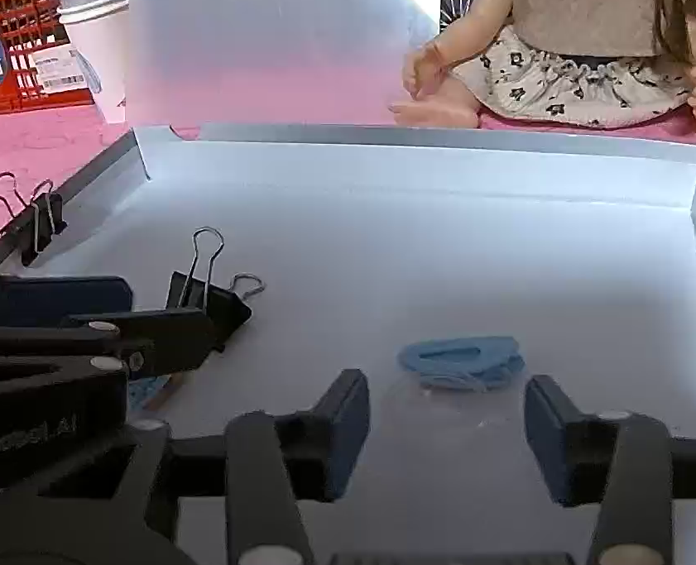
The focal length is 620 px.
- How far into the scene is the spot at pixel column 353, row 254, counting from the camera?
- 10.0 inches
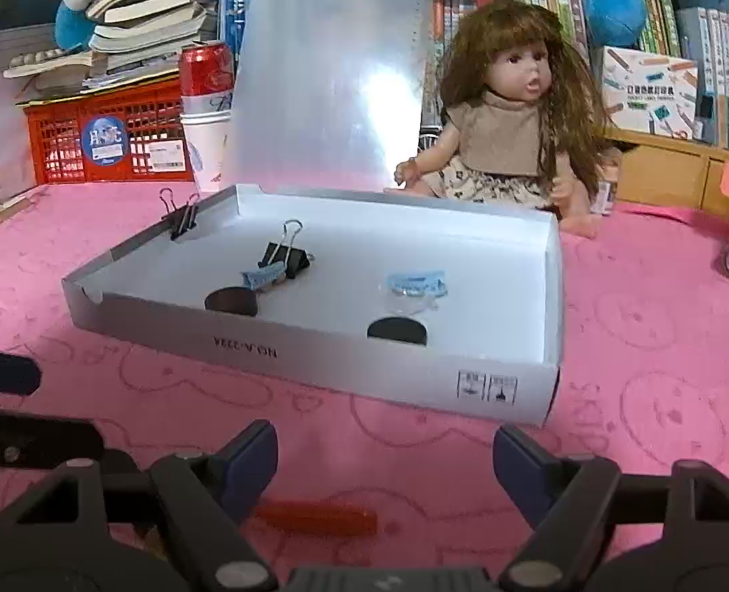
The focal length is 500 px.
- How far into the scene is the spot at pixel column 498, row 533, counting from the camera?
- 6.6 inches
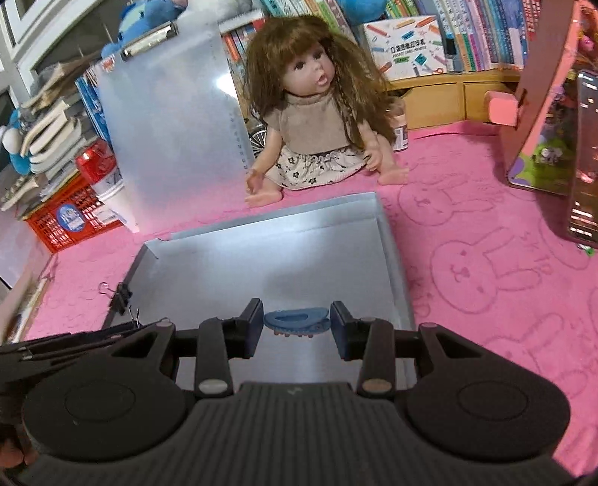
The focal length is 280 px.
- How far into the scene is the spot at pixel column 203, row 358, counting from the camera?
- 2.7 inches
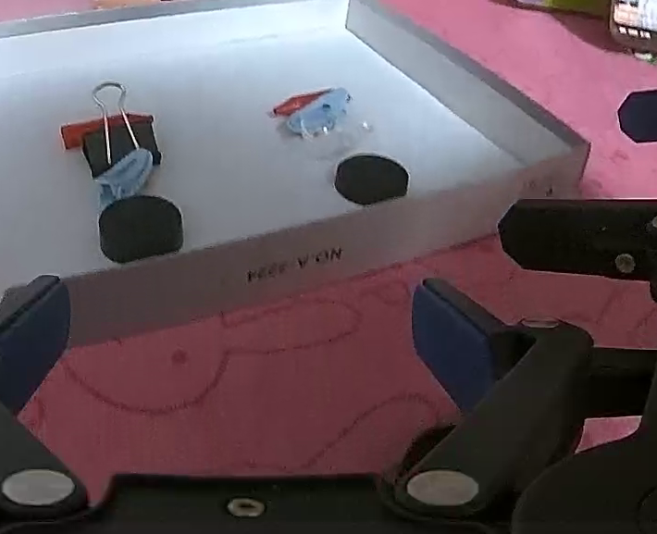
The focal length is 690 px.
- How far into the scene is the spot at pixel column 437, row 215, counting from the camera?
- 10.6 inches
